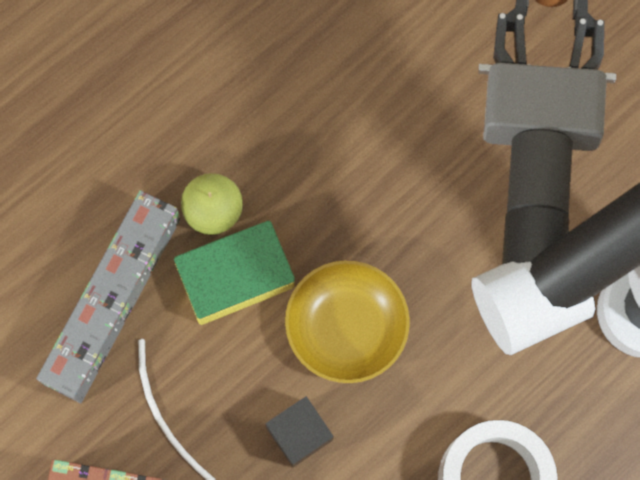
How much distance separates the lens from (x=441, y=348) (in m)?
1.332

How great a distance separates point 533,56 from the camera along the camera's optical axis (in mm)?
1408

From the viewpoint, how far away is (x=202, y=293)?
51.32 inches

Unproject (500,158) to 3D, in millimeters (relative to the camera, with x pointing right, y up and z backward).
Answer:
(186, 84, -1380)

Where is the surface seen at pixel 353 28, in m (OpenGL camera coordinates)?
(0.035, 0.223, -1.410)

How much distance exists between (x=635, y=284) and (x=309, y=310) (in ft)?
1.052

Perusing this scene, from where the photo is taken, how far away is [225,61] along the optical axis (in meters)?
1.398

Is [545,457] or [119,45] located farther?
[119,45]

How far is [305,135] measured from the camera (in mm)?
1381

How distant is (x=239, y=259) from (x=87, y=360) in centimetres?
17.6

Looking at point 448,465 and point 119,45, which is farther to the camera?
point 119,45

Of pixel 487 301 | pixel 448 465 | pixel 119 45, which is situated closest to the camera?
pixel 487 301

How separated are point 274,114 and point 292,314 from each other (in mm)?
217

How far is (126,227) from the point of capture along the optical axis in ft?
4.281

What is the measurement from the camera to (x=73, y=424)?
1305mm

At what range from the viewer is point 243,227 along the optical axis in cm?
135.6

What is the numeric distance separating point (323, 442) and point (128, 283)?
0.794 ft

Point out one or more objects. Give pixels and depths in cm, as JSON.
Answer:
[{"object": "block", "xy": [299, 431], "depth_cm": 126.2}, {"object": "sponge", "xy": [235, 272], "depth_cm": 130.9}]
